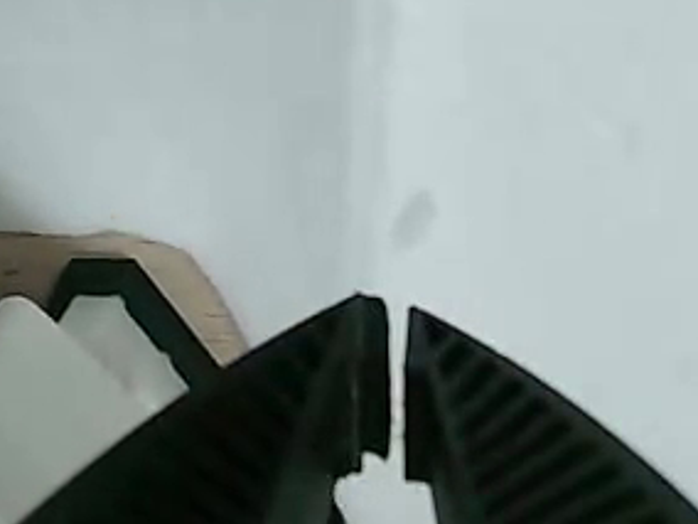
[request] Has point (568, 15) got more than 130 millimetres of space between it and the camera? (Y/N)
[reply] Y
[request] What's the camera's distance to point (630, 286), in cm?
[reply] about 22.1 centimetres
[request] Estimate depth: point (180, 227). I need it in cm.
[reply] about 22.5 centimetres
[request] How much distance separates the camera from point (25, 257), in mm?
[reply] about 235 millimetres
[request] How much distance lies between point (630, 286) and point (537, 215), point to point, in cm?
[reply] about 2.5 centimetres
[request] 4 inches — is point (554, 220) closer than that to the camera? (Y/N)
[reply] N
